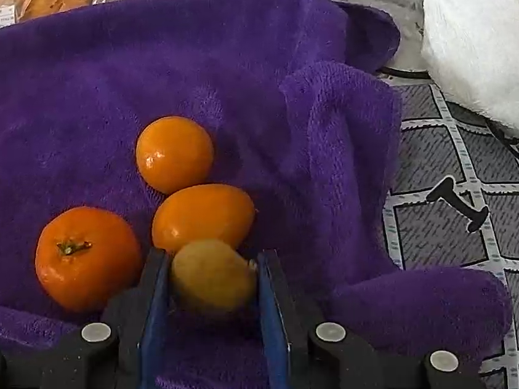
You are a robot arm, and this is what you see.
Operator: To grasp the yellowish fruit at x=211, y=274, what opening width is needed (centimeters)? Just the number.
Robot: 2.5
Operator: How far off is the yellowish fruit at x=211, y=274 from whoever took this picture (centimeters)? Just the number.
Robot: 10.3
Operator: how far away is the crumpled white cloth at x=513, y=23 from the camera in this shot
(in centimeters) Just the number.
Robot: 12.5
